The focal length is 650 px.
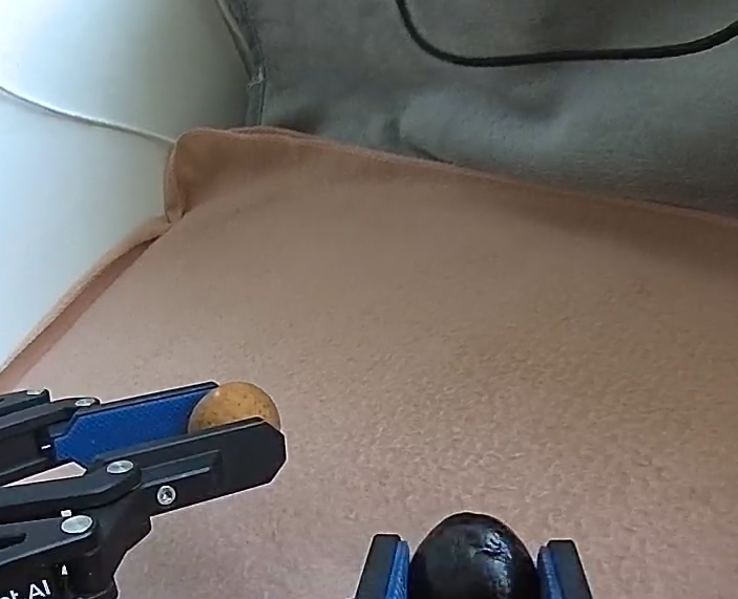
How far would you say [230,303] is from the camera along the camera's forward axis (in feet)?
1.072

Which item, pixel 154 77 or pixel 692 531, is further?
pixel 154 77

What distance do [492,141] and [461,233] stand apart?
47 mm

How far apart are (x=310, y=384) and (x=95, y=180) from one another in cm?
22.4

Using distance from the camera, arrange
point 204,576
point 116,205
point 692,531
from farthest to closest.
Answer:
point 116,205, point 204,576, point 692,531

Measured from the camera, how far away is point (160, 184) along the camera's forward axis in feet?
1.374

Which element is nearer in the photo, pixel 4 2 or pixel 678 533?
pixel 678 533

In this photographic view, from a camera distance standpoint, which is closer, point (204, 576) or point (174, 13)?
point (204, 576)

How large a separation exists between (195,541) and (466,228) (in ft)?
0.603

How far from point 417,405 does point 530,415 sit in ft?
0.142

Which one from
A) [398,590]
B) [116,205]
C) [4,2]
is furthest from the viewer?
[116,205]

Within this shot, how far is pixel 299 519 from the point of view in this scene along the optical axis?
0.707 ft

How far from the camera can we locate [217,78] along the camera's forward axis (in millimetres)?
424

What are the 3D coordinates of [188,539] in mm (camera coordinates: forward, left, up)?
(225, 70, -87)

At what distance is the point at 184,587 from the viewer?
0.684 feet

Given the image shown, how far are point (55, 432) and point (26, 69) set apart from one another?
10.10 inches

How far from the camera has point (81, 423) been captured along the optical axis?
18.0 centimetres

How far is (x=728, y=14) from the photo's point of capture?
0.596 feet

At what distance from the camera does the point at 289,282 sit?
32.1 cm

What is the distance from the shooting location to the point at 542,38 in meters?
0.245

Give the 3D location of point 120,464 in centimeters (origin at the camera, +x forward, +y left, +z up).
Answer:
(14.5, 6.1, -3.7)

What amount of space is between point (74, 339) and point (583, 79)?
30.9cm

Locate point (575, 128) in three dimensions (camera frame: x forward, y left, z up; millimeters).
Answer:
(256, -84, 74)
